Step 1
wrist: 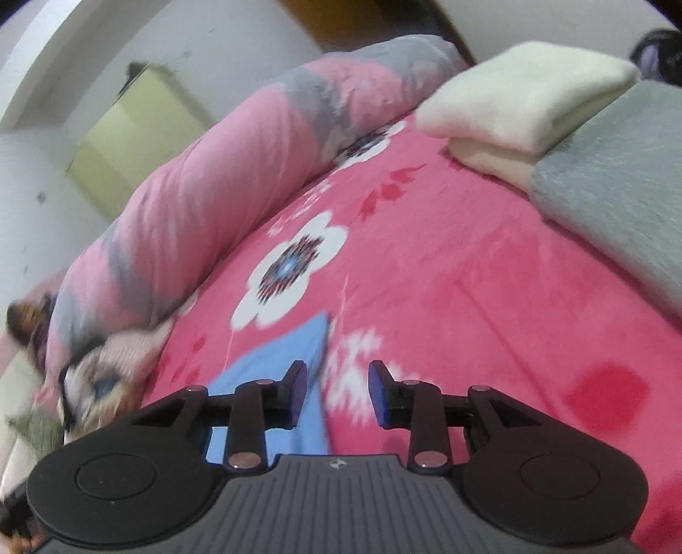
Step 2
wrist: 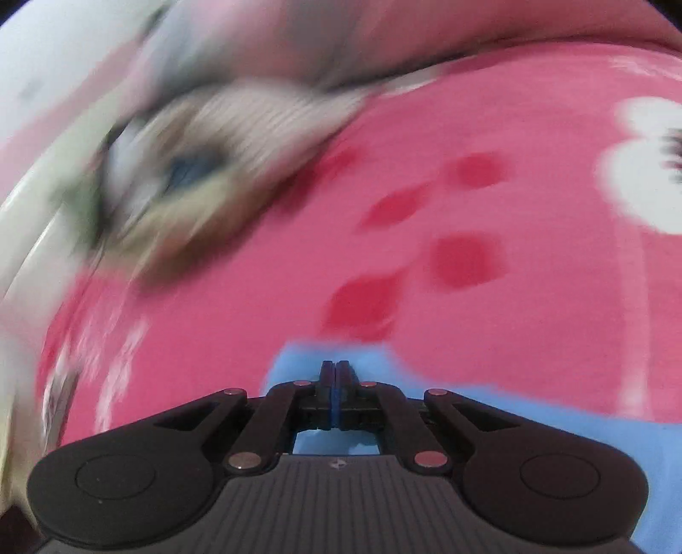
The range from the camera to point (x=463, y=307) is 155mm.
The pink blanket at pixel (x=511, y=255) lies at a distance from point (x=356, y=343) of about 99mm.
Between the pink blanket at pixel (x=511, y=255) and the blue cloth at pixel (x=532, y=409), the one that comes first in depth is the blue cloth.
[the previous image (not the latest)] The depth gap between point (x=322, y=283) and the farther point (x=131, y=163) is 1386mm.
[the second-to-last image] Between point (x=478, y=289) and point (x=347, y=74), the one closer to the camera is point (x=478, y=289).
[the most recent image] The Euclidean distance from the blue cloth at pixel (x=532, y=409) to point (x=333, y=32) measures 445mm.
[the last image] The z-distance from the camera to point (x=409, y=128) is 275mm.
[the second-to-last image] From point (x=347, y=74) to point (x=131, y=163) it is 1894mm.
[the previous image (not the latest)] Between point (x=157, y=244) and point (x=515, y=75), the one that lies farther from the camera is point (x=157, y=244).
